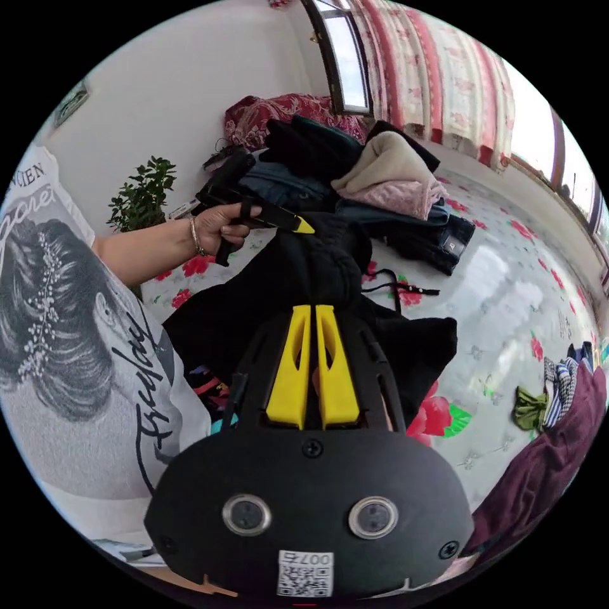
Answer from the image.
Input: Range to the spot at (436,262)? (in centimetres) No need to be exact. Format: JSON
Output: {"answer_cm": 47}
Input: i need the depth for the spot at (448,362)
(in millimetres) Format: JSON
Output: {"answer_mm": 297}
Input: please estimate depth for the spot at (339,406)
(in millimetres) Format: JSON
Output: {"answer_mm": 61}
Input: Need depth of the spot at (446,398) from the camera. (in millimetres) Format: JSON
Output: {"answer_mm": 298}
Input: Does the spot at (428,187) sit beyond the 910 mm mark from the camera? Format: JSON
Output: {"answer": false}
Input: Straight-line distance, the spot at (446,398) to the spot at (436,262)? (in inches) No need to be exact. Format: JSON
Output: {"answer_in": 16}
